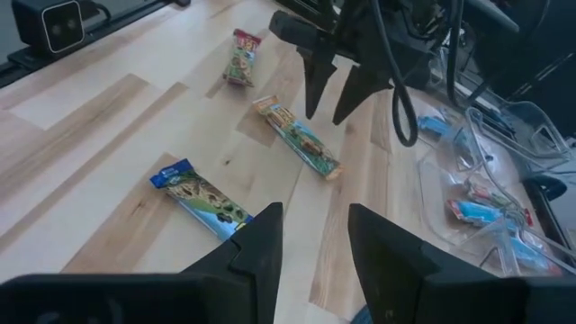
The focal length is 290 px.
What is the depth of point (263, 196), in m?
0.30
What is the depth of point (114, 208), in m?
0.23
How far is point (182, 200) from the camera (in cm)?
24.8
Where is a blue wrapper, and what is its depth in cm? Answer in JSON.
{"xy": [201, 198], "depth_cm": 25.2}
